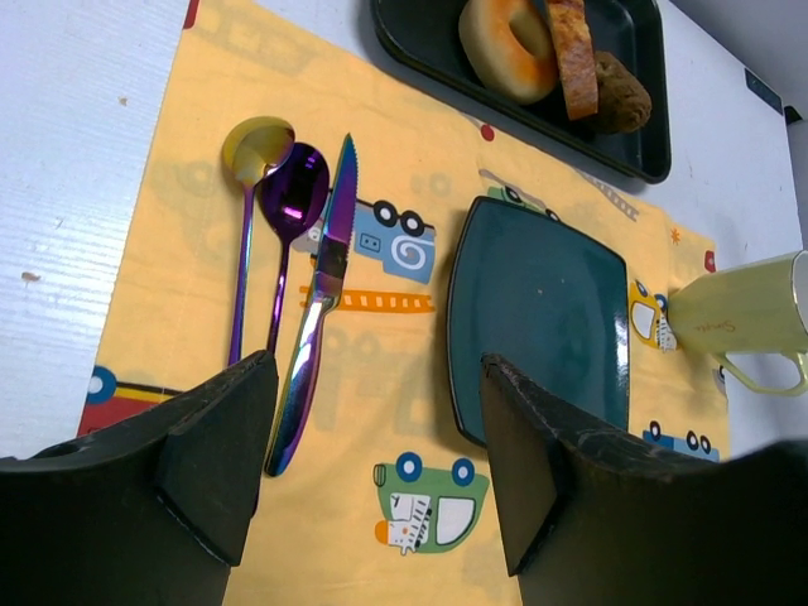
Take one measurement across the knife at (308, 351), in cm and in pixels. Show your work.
True size ≈ 20.1 cm
Endpoints: (278, 474), (357, 158)
Apparent size = sqrt((357 - 278)^2 + (474 - 158)^2) = 326 px
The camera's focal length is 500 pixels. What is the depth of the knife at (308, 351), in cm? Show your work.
Depth = focal length * true size / apparent size = 500 * 20.1 / 326 = 30.8 cm
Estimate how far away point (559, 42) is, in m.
0.368
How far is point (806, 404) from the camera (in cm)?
61.0
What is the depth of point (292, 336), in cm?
28.5
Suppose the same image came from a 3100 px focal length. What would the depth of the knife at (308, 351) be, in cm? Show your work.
Depth = focal length * true size / apparent size = 3100 * 20.1 / 326 = 191.1 cm
